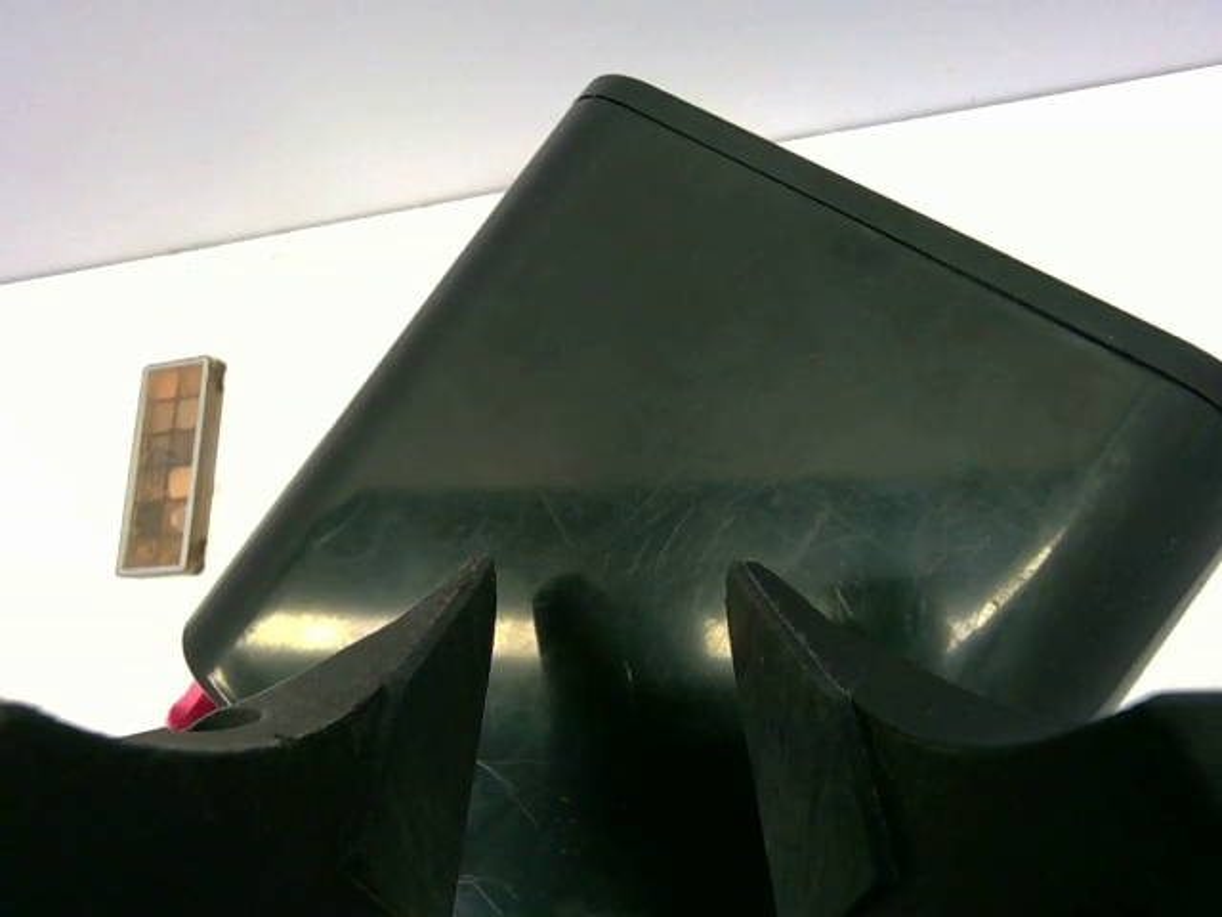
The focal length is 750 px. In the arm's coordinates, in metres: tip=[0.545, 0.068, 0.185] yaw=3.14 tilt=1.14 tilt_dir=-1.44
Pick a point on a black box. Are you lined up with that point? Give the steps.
Black box: pixel (802, 363)
Going straight down, the gripper lands at: (631, 590)
Gap right in the image ≈ 0.040 m
Gap up in the image ≈ 0.046 m
Image right, in the arm's axes = (cos(yaw), sin(yaw)) = (cos(3.14), sin(3.14)) = (-1.000, 0.002)
Image up, in the arm's axes = (-sin(yaw), cos(yaw)) = (-0.002, -1.000)
Move = gap right · image right + gap up · image up = 0.040 · (-1.000, 0.002) + 0.046 · (-0.002, -1.000) = (-0.040, -0.046) m
New position = tip + move = (0.545, 0.068) + (-0.040, -0.046) = (0.505, 0.022) m
Distance to move = √((-0.040)² + (-0.046)²) = 0.061 m
Lined up (within 0.02 m)? 0.061 ≥ 0.02, so no
